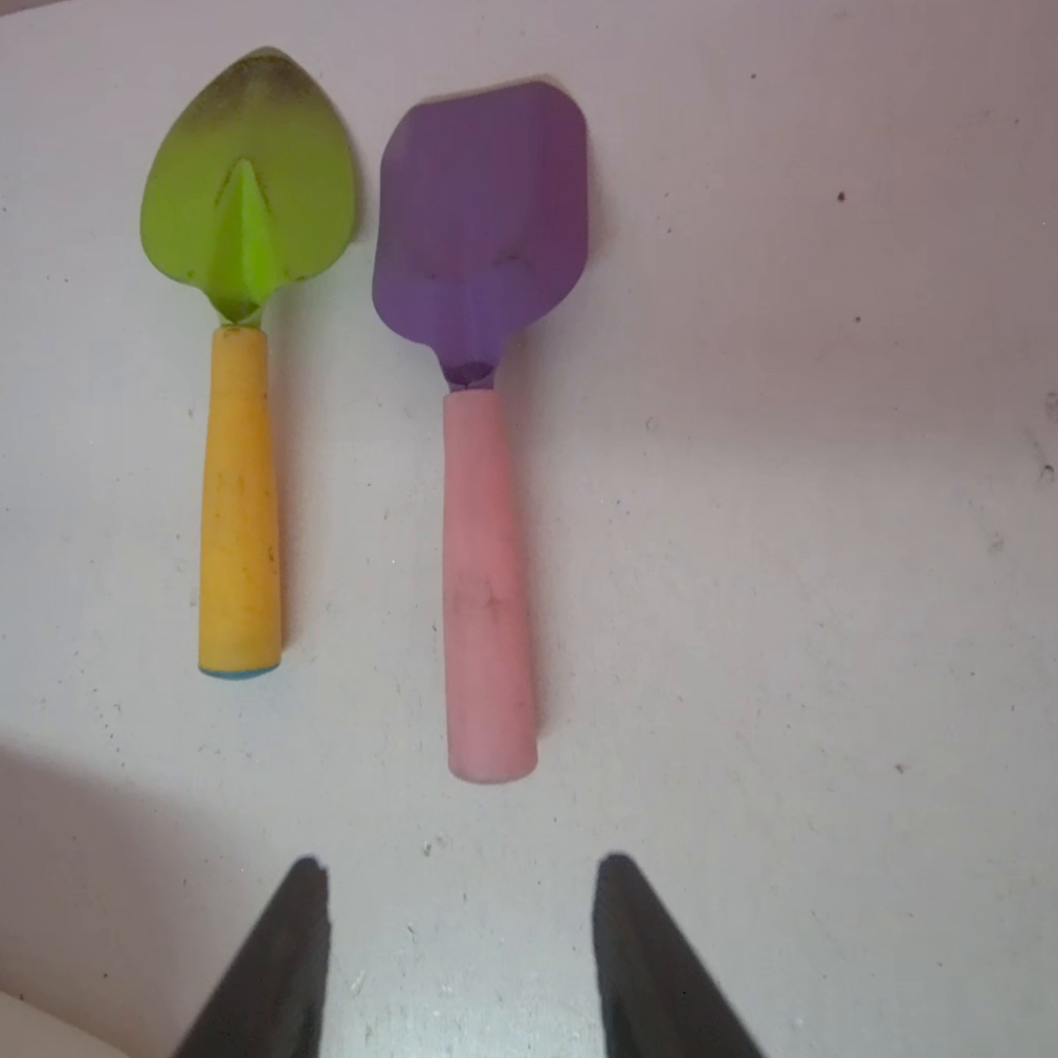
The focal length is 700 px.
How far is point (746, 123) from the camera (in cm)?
21.3
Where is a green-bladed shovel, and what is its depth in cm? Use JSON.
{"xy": [236, 479], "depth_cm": 21.8}
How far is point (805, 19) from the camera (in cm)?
21.2
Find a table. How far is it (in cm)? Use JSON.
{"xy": [901, 523], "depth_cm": 19.0}
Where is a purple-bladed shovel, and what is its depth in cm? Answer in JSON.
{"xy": [487, 544], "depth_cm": 19.5}
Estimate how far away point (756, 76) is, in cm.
21.4
